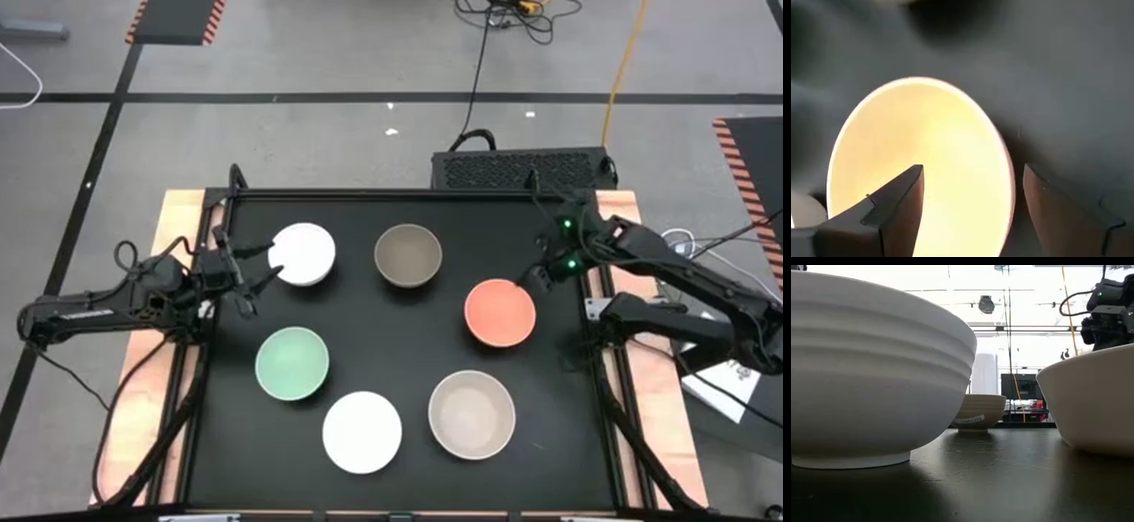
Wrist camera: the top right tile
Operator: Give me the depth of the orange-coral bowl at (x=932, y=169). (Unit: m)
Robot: Approx. 0.232 m.
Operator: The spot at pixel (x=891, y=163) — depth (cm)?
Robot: Approx. 22.9 cm.
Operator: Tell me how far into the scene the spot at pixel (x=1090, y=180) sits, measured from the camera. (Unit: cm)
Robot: Approx. 19.4 cm.
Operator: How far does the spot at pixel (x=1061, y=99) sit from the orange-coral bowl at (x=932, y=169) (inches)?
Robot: Approx. 4.8 in.
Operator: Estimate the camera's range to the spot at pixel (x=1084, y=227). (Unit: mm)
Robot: Approx. 68 mm.
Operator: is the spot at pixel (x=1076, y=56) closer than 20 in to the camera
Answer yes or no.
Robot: Yes.
